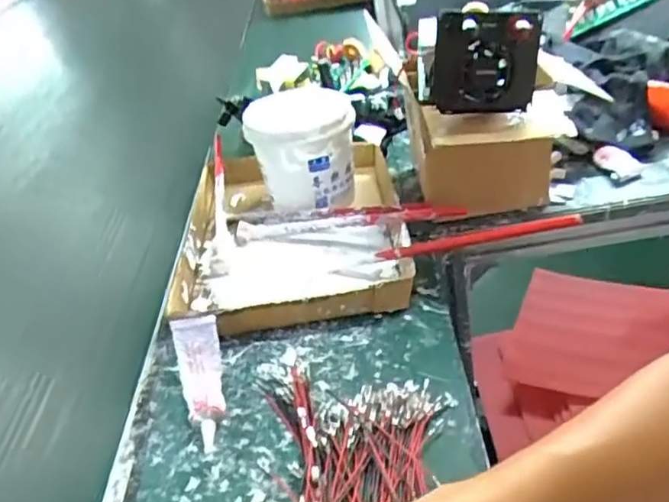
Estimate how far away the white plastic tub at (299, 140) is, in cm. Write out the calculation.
Opposite edges: (298, 87), (298, 211)
Actual size ≈ 14.7 cm
Size in pixels = 211 - 87 = 124 px
Focal length ≈ 610 px
Distance = focal length · actual size / size in pixels = 610 · 14.7 / 124 = 72.3 cm
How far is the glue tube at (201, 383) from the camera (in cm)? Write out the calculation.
Opposite edges: (190, 317), (210, 452)
Actual size ≈ 11.4 cm
Size in pixels = √((210 - 190)² + (452 - 317)²) = 136 px
Distance = focal length · actual size / size in pixels = 610 · 11.4 / 136 = 51.1 cm
